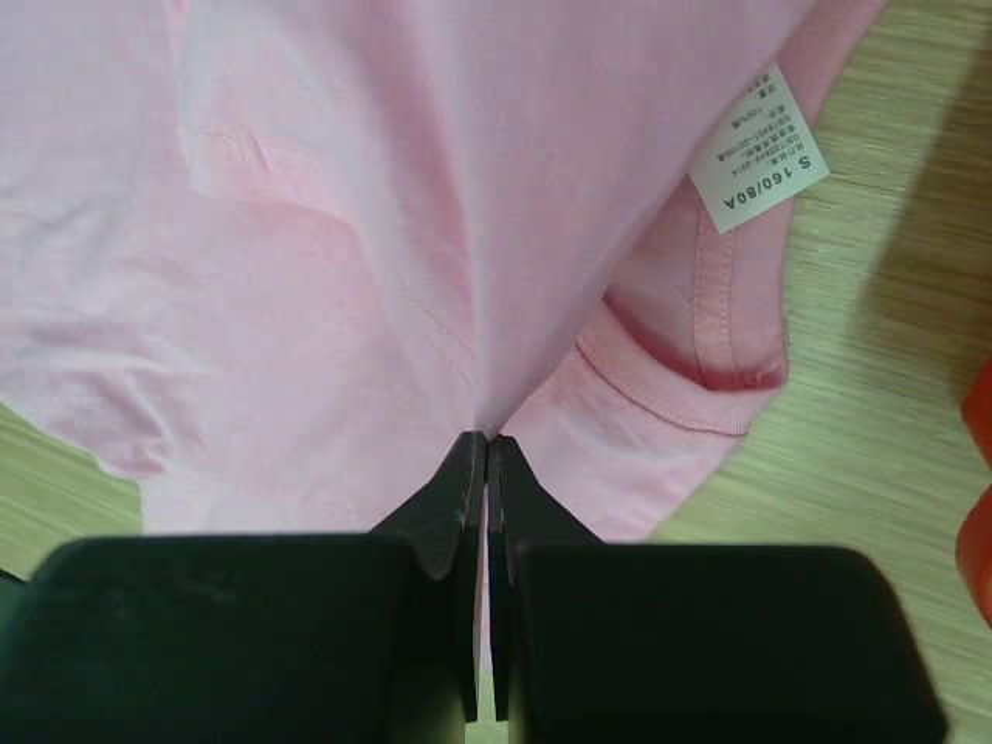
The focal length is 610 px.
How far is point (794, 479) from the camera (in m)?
0.197
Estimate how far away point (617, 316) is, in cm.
19.4
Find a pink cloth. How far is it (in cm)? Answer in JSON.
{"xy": [318, 239], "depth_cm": 22.0}
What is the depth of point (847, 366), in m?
0.178
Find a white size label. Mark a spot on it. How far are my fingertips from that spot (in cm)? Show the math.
Where the fingertips would meet: pixel (486, 444), depth ≈ 14.9 cm
White size label: pixel (760, 158), depth ≈ 16.0 cm
Forward = object depth - fingertip depth = 16.0 - 14.9 = 1.1 cm
Right of the fingertips ≈ 7.3 cm
Down from the fingertips ≈ -7.5 cm
Distance = √(forward² + right² + down²) = √(1.1² + 7.3² + (-7.5)²) = 10.5 cm
